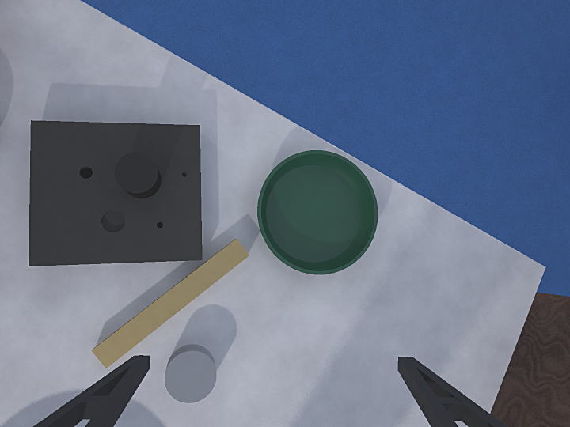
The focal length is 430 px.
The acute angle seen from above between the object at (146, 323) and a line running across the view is 38°.
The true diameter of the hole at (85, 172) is 1.2 cm.
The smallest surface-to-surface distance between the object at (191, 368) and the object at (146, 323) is 3.1 cm.
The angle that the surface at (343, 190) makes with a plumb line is 90°.
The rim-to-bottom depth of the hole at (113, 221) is 0.5 cm.
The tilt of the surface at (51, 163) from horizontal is 0°.
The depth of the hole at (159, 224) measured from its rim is 0.9 cm.
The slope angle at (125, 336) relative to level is 0°.
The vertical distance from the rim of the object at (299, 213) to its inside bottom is 2.0 cm.
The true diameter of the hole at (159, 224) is 0.6 cm.
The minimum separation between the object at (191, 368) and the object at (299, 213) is 11.6 cm.
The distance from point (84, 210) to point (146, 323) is 12.4 cm.
